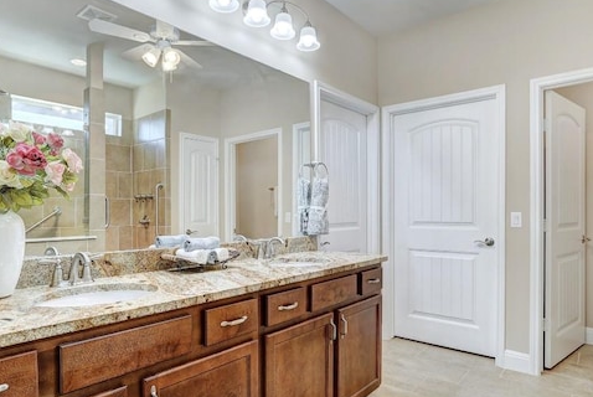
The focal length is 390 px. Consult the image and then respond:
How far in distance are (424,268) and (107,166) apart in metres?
2.60

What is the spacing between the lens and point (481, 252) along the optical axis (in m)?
3.01

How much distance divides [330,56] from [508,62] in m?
1.28

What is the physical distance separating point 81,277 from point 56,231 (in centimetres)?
20

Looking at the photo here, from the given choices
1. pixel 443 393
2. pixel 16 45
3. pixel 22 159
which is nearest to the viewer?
pixel 22 159

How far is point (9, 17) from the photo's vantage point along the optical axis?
1410 mm

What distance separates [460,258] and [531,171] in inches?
32.5

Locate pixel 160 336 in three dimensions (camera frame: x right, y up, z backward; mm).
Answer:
(-411, -418, -1159)

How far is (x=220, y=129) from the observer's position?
7.08 feet

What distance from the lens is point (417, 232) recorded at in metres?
3.32

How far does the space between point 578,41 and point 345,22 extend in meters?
1.59

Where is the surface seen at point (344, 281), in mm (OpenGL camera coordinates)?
(242, -419, -1968)

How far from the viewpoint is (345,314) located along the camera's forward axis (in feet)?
6.45

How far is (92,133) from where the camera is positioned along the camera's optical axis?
1612mm

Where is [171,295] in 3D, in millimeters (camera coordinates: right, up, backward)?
(-403, -316, -1245)

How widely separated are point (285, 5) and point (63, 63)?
1.52 meters

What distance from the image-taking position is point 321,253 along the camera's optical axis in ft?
8.28

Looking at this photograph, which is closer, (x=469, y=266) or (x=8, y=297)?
(x=8, y=297)

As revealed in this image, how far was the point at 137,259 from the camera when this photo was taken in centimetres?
170

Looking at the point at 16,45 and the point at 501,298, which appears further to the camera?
the point at 501,298

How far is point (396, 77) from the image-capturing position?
3.41 m

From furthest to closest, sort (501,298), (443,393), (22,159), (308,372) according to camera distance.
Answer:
(501,298)
(443,393)
(308,372)
(22,159)

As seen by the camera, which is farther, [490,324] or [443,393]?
[490,324]
